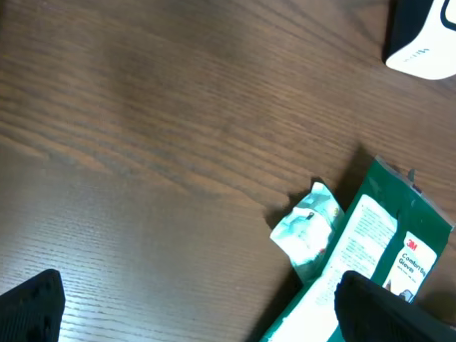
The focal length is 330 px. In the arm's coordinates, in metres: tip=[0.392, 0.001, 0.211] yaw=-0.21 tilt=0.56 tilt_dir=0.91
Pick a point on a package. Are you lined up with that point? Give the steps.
Package: at (301, 234)
Going straight down, the gripper lands at: (132, 216)
Gap right in the image ≈ 0.163 m
Gap up in the image ≈ -0.016 m
Image right, in the arm's axes = (cos(yaw), sin(yaw)) = (cos(-0.21), sin(-0.21)) = (0.978, -0.208)
Image up, in the arm's axes = (-sin(yaw), cos(yaw)) = (0.208, 0.978)
Move = gap right * image right + gap up * image up = 0.163 * (0.978, -0.208) + (-0.016) * (0.208, 0.978) = (0.156, -0.050) m
Target = tip + move = (0.392, 0.001) + (0.156, -0.050) = (0.548, -0.049) m
Distance to move = sqrt(0.156^2 + (-0.050)^2) = 0.164 m
Lined up (within 0.02 m)? 0.164 >= 0.02, so no
